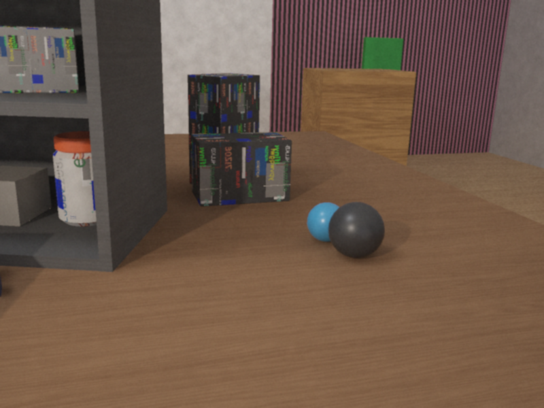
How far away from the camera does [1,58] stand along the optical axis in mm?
503

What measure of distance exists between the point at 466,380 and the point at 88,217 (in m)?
0.40

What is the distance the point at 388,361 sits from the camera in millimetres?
355

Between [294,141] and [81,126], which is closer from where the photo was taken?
[81,126]

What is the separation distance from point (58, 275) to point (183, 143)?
0.68 metres

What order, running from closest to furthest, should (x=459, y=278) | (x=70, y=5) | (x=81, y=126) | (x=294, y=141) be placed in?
(x=459, y=278)
(x=70, y=5)
(x=81, y=126)
(x=294, y=141)

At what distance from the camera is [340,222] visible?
1.665 ft

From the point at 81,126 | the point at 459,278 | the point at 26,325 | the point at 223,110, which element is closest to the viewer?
the point at 26,325

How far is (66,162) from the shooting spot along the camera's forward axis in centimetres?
54.0

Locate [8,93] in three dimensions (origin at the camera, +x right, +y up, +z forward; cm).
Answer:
(-25.8, 10.8, 51.0)

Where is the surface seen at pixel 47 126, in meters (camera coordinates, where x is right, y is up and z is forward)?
(-0.277, 0.096, 0.644)

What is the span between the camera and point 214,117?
29.07 inches

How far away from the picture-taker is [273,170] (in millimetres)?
701

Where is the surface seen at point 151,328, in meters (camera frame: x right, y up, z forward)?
(-0.090, -0.093, 0.389)

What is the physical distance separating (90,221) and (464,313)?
38.4 centimetres

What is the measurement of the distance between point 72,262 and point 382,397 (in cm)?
30.8

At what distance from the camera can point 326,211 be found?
0.55 meters

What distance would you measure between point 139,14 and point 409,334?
1.301ft

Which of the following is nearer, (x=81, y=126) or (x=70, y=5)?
(x=70, y=5)

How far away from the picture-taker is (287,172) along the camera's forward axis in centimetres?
70.8

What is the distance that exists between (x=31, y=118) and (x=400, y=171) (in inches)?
23.38

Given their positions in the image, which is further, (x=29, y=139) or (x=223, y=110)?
(x=223, y=110)

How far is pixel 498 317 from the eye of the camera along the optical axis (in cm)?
41.9
